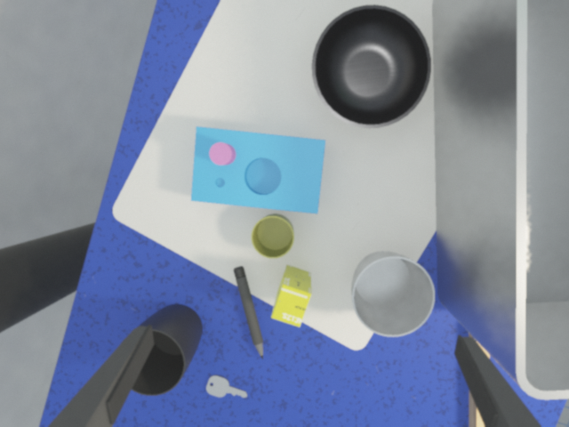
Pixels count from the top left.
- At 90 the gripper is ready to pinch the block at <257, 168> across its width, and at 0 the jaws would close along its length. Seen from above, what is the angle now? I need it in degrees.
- 4°
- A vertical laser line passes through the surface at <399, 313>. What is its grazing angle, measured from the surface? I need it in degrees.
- 9°
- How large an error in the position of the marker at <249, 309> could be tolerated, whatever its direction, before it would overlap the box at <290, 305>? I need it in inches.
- 1.0 in
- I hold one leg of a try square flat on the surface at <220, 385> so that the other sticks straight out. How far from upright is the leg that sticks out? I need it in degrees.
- 0°
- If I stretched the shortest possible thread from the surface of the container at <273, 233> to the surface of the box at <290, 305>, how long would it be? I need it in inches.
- 0.6 in
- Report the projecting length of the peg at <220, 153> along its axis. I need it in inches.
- 0.9 in
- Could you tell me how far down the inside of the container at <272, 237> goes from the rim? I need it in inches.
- 1.1 in
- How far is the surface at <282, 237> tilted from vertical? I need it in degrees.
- 90°
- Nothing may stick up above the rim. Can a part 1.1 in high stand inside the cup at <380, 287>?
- yep
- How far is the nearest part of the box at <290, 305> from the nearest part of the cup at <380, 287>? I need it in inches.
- 1.4 in
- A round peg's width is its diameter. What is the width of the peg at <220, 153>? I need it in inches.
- 0.8 in
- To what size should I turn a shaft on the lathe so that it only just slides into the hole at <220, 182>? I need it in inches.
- 0.3 in
